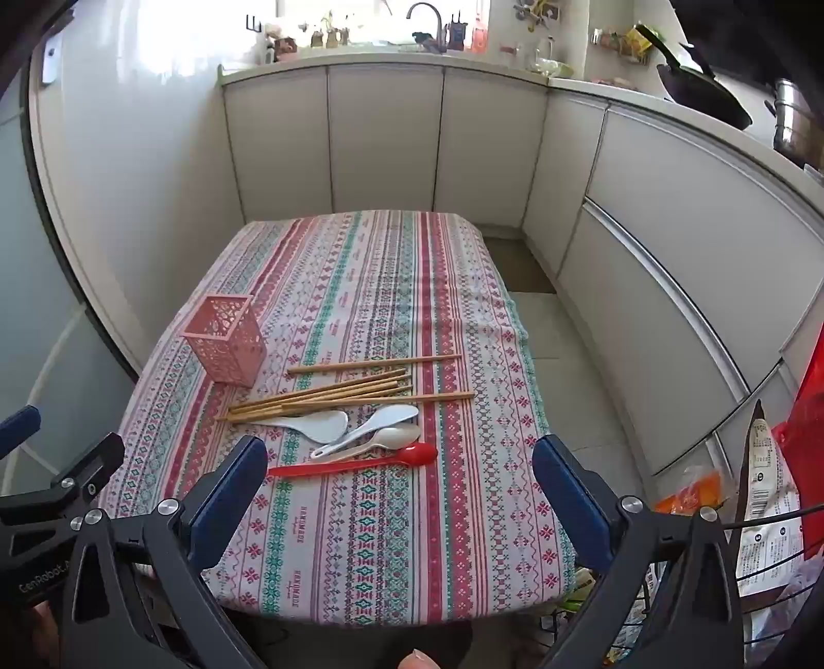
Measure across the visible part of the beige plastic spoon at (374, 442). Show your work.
Actual span: about 12.8 cm
Edges: (312, 460), (420, 430)
Span in pixels = sqrt((420 - 312)^2 + (460 - 430)^2) = 112 px
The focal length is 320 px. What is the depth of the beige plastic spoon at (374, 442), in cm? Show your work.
Distance from the camera = focal length * actual span / span in pixels = 320 * 12.8 / 112 = 36.6 cm
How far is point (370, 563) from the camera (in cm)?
26.0
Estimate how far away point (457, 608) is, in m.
0.228
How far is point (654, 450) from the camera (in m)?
0.535
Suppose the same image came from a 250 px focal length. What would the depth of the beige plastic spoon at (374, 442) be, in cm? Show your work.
Distance from the camera = focal length * actual span / span in pixels = 250 * 12.8 / 112 = 28.6 cm
